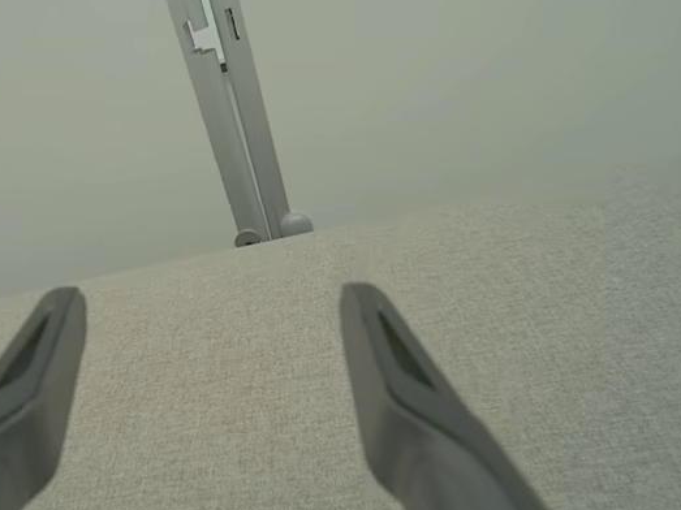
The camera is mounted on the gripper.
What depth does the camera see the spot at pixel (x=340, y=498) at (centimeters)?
Close to 27 centimeters.
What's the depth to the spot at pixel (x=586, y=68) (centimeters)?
The camera is 68 centimeters from the spot at pixel (x=586, y=68).
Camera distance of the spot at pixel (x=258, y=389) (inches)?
Around 13 inches.
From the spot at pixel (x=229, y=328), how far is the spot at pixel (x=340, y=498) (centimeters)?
The distance is about 14 centimeters.
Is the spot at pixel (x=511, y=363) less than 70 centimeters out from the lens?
Yes.
